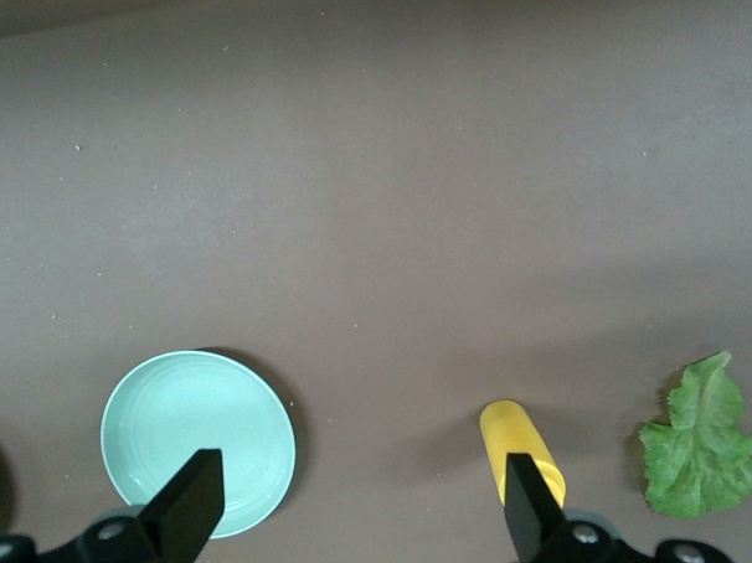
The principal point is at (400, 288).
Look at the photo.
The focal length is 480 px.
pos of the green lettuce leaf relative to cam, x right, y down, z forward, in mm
(292, 150, 463)

